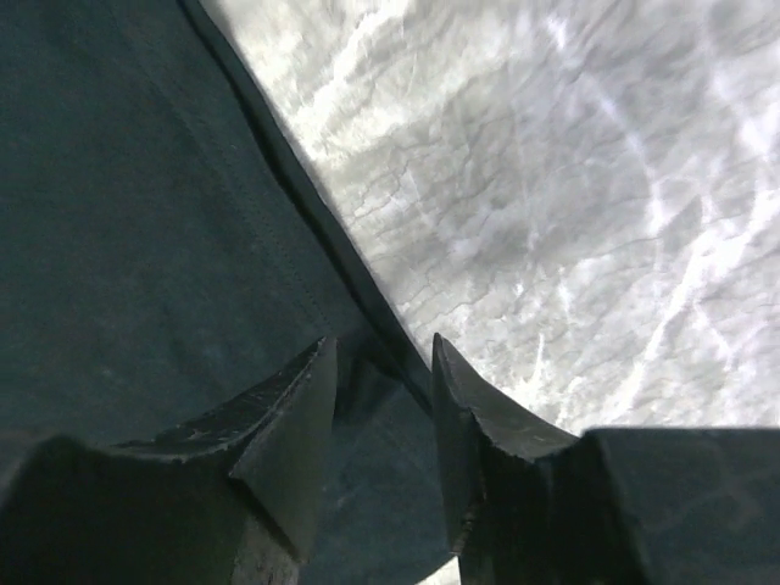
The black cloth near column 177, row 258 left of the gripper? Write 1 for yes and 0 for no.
1

